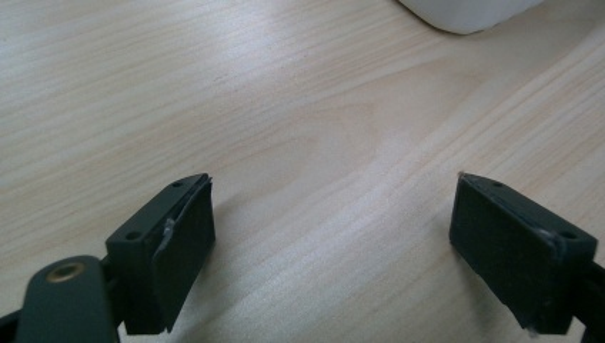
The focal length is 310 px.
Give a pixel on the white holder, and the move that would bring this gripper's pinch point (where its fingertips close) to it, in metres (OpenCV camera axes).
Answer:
(463,15), offset (0.063, -0.078, 0.026)

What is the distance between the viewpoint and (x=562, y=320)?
0.204ft

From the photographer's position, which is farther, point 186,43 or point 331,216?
point 186,43

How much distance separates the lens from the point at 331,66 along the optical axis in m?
0.141

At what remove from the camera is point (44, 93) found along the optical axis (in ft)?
0.435

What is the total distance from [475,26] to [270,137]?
111 millimetres

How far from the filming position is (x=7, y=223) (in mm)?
104

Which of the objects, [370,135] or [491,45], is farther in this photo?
[491,45]

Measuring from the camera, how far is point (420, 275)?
3.82 inches

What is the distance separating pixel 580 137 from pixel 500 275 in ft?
0.291

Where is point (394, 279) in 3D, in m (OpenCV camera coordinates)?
(0.029, 0.034, 0.096)

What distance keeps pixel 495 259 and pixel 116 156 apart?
129 millimetres

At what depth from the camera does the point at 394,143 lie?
0.121m

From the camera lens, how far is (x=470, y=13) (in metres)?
0.138

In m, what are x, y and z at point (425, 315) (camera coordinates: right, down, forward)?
(0.037, 0.043, 0.091)

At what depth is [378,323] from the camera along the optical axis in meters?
0.090

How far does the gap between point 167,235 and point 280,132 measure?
70mm

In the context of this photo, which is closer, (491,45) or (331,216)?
(331,216)
